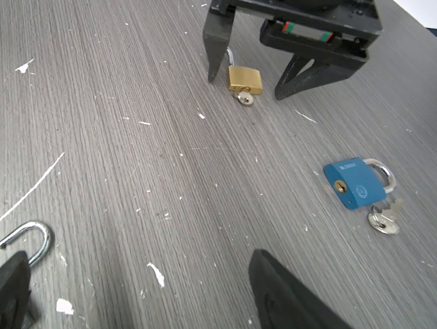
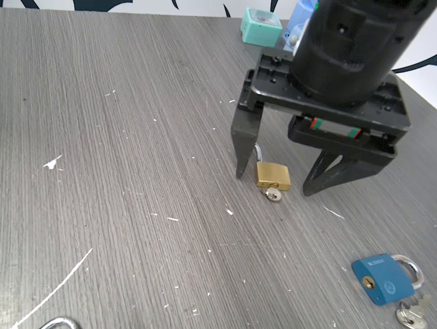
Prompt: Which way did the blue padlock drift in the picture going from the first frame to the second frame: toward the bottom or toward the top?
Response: toward the bottom

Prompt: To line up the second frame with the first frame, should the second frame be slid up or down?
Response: up

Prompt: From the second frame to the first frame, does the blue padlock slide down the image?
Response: no

